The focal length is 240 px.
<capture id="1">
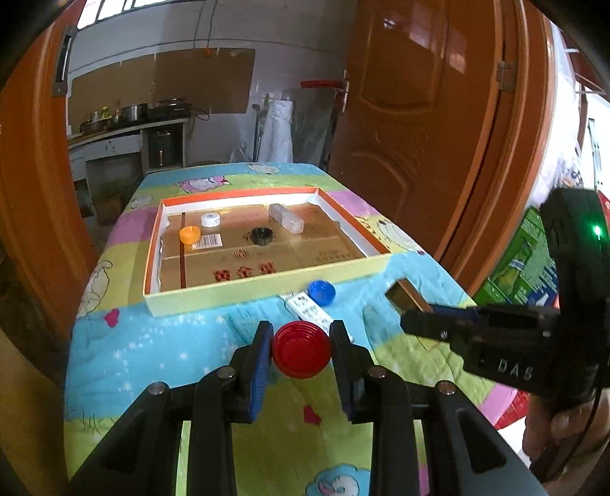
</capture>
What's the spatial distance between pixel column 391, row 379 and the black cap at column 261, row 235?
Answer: Around 272 millimetres.
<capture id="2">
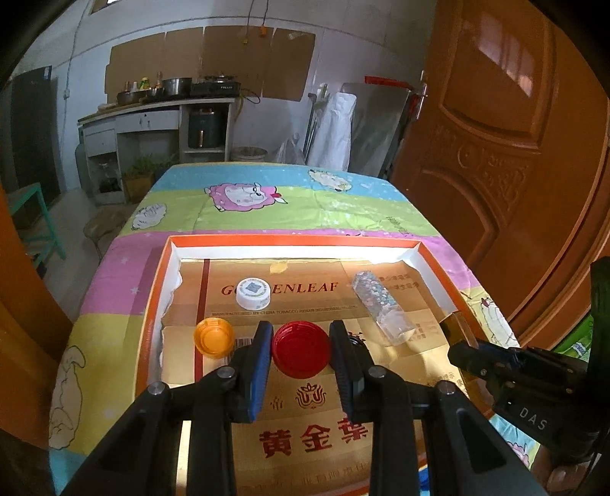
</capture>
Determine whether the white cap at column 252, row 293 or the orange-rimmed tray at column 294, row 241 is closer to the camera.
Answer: That would be the white cap.
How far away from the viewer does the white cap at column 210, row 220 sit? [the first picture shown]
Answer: 333 millimetres.
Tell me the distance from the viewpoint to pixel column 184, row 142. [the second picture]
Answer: 1263 millimetres or so.
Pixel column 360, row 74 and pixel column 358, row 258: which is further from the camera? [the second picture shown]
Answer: I think pixel column 360, row 74.
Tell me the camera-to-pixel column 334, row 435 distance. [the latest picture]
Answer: Roughly 131 millimetres from the viewpoint.
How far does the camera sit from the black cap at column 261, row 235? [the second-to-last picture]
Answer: Its depth is about 314 millimetres.
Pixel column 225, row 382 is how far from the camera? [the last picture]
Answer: The camera is 70 millimetres from pixel column 225, row 382.
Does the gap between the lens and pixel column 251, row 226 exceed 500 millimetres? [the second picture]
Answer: Nope
